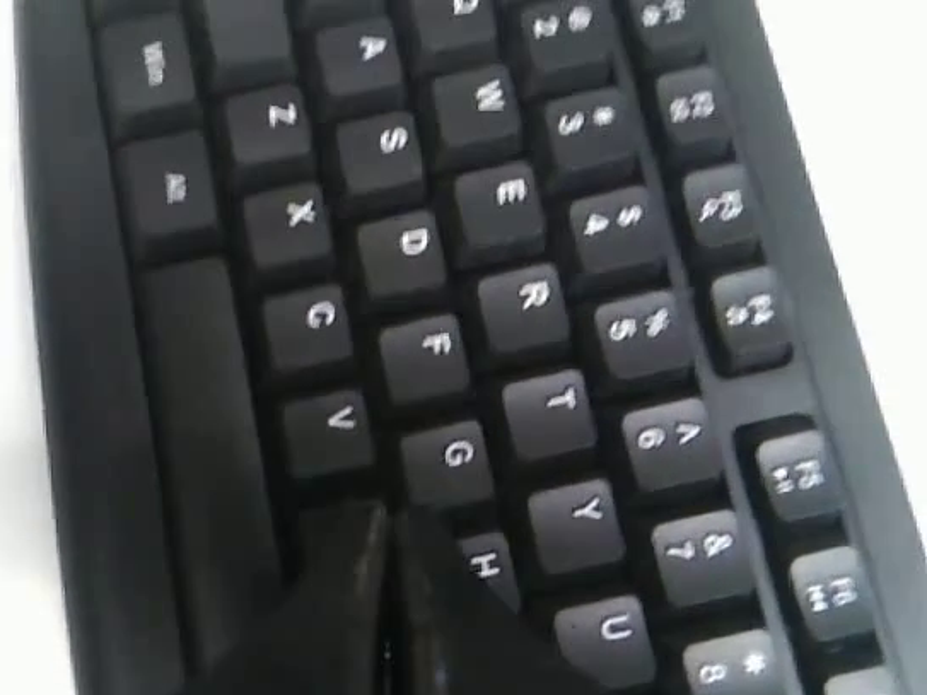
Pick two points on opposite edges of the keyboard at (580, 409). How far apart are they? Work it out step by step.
Real size: about 14.7 cm
Endpoints: (46, 409), (878, 409)
Size in pixels = 878 - 46 = 832 px
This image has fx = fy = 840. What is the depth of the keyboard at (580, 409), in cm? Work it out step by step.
Distance from the camera = focal length * real size / size in pixels = 840 * 14.7 / 832 = 14.8 cm
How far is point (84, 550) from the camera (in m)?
0.15
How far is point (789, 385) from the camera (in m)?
0.15
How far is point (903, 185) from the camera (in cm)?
17.4
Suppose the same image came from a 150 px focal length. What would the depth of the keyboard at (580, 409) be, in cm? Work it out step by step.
Distance from the camera = focal length * real size / size in pixels = 150 * 14.7 / 832 = 2.7 cm
